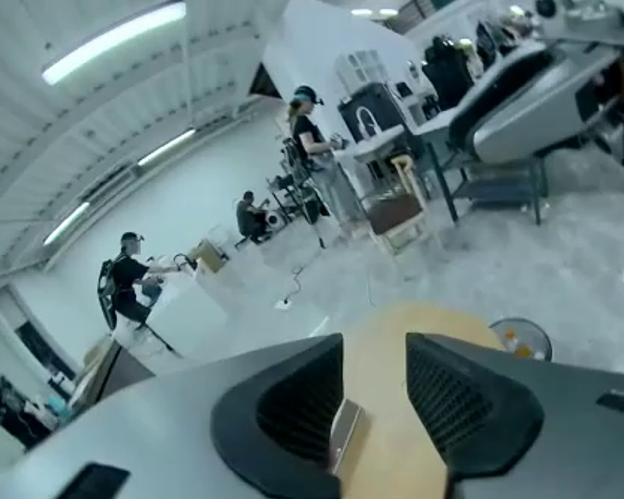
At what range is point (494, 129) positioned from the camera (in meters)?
0.08

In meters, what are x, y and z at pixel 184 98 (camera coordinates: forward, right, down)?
(3.213, -2.259, -2.406)

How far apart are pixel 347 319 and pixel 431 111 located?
4562mm

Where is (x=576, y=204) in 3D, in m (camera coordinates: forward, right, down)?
(0.791, 1.662, -0.252)

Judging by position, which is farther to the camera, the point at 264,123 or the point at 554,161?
the point at 264,123

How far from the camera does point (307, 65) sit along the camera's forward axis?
7.260ft

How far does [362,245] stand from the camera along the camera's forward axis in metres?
2.14

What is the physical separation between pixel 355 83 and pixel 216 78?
237.2cm

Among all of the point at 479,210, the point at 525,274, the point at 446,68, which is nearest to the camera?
the point at 525,274

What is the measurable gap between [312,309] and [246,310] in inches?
39.57

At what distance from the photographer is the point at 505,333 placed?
0.56 m

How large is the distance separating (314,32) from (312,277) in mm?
3958

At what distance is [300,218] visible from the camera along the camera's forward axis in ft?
15.02

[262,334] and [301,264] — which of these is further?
[301,264]

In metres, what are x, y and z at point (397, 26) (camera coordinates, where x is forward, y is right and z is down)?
(4.557, 2.153, -6.759)

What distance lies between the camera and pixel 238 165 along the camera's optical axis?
522.6 cm

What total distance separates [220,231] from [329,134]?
3.80 m

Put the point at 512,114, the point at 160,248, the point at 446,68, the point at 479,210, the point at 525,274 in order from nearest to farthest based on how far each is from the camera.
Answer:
the point at 512,114
the point at 525,274
the point at 479,210
the point at 446,68
the point at 160,248

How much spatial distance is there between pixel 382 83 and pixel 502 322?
2.60 meters

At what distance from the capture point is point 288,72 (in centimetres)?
228.3

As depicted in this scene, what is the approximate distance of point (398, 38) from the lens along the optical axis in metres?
3.67

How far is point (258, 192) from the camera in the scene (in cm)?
548.9

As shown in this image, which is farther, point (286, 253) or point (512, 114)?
point (286, 253)
